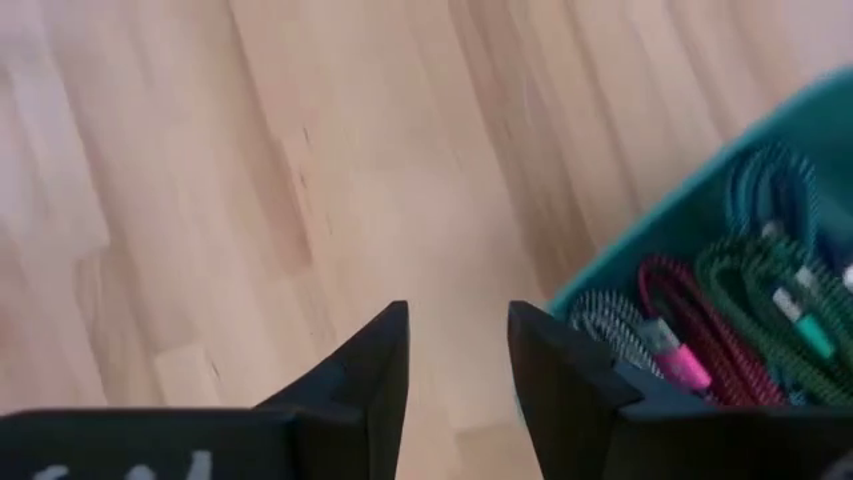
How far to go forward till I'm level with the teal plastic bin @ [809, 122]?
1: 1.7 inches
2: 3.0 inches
2
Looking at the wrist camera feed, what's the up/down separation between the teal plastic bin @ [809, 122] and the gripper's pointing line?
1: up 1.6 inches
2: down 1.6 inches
1
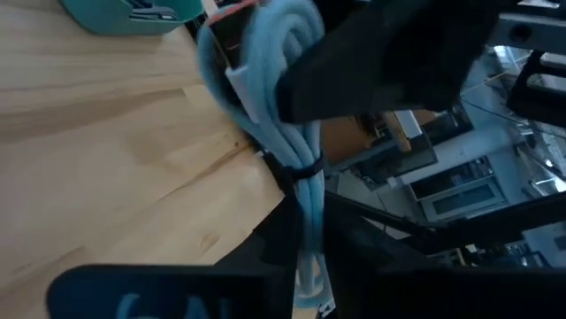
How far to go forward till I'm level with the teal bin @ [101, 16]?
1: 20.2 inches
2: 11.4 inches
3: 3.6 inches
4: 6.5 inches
2
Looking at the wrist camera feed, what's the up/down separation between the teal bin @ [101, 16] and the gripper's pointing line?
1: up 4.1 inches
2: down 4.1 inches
1
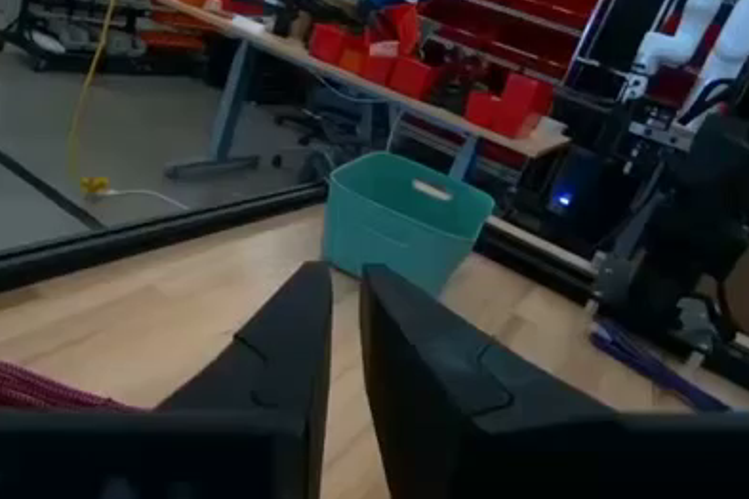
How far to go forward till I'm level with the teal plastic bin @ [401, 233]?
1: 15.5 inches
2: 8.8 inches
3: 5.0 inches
1
